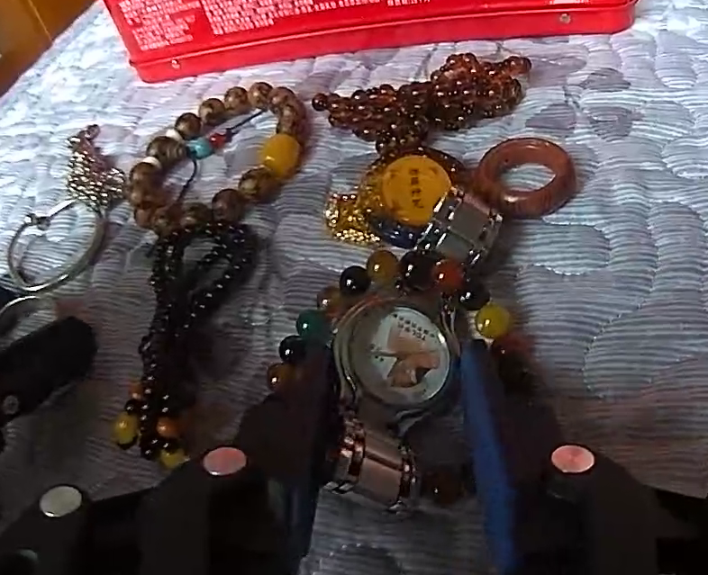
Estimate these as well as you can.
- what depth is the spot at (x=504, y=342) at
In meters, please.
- Approximately 0.130 m
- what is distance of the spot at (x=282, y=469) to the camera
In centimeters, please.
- Approximately 8.3 cm
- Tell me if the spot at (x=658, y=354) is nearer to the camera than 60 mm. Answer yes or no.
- No
